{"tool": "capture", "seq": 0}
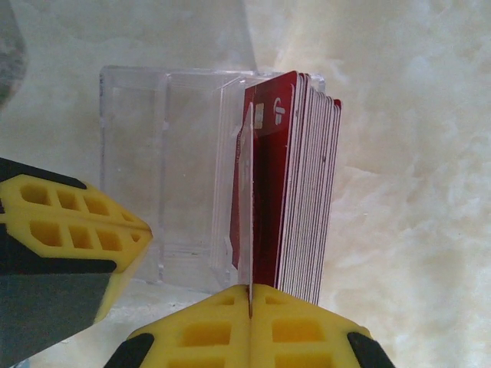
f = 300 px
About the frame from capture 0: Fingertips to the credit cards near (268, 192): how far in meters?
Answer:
0.043
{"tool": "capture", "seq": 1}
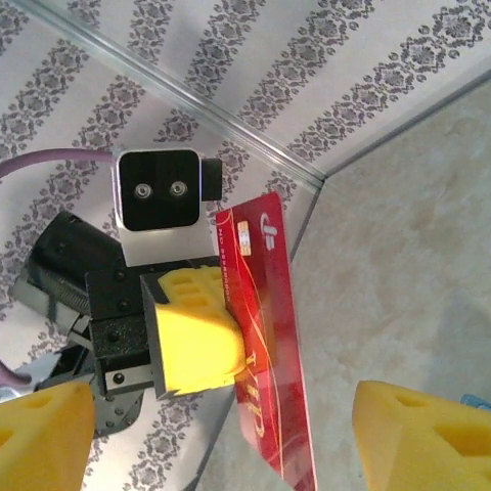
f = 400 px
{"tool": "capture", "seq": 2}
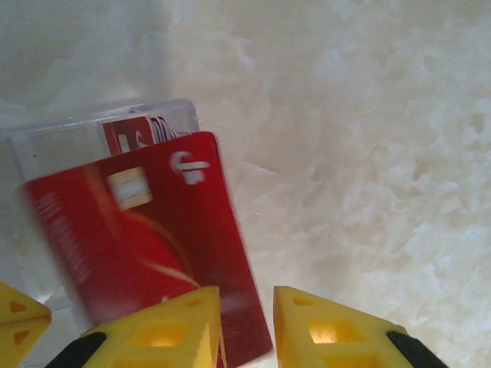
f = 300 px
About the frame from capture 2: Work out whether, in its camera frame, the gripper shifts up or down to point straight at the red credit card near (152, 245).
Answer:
up
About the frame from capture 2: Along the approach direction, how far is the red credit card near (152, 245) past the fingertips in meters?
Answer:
0.011
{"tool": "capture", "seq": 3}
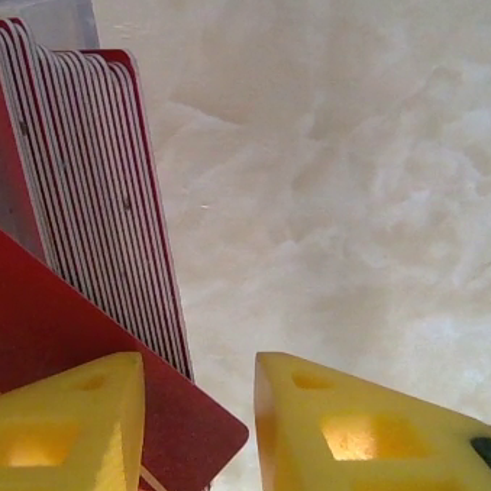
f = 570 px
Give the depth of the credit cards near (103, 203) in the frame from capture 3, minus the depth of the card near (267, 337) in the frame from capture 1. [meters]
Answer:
-0.034
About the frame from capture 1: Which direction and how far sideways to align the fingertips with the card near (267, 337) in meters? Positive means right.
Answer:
0.013
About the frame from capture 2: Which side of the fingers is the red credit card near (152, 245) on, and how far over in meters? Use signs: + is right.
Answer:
-0.030
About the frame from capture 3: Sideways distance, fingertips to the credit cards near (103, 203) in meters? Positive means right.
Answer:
-0.014
